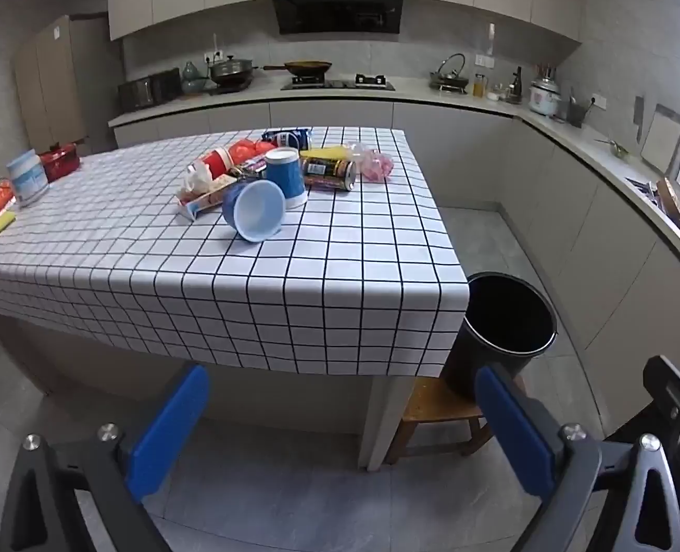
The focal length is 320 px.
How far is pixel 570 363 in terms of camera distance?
1188 millimetres

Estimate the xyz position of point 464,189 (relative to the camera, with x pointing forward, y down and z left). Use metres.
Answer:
(2.098, -0.624, -0.895)

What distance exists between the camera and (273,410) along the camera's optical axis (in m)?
0.943

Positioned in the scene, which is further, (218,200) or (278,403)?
(278,403)

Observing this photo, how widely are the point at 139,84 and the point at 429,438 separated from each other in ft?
9.320

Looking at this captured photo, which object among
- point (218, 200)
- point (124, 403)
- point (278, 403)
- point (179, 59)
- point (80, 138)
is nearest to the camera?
point (218, 200)

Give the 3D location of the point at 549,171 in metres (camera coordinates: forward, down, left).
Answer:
(1.421, -0.581, -1.170)

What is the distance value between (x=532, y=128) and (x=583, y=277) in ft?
3.189

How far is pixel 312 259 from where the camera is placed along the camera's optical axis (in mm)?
401

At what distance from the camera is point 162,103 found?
1880 mm

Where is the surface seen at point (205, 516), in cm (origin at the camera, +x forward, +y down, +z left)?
(77.1, 81.5, 45.1)

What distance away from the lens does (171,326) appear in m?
0.423

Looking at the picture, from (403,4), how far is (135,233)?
2362 mm

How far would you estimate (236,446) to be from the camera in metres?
0.987

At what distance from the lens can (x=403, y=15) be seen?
5.531 ft

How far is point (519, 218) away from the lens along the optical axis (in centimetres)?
183.8

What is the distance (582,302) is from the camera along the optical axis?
3.905ft

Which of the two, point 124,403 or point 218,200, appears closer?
point 218,200

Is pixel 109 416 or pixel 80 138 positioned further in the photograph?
pixel 80 138

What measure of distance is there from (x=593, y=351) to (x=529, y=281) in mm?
618

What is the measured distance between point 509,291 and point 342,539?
35.35 inches

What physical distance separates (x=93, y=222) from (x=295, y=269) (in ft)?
1.508

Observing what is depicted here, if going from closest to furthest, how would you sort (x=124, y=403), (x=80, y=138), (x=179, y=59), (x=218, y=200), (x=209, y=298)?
(x=209, y=298), (x=218, y=200), (x=124, y=403), (x=80, y=138), (x=179, y=59)
